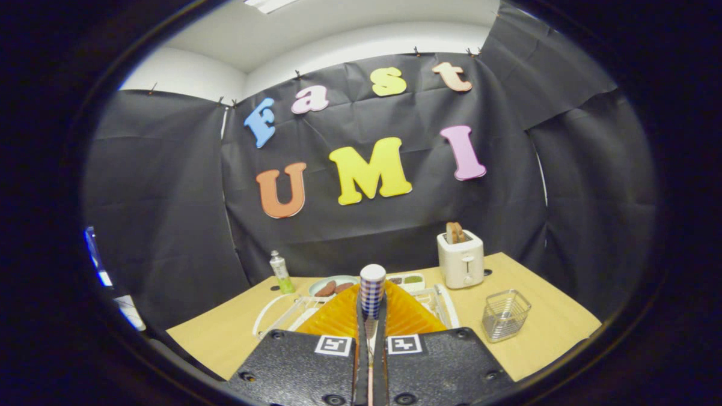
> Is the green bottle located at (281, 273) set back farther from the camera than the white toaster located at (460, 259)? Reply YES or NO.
YES.
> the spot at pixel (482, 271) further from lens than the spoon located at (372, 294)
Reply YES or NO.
YES.
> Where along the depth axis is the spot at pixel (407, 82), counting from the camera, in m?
0.835 m.
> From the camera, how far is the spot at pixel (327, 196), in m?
0.917 m.
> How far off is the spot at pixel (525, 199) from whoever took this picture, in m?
0.715 m.
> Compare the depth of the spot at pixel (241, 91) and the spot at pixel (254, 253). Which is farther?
The spot at pixel (241, 91).
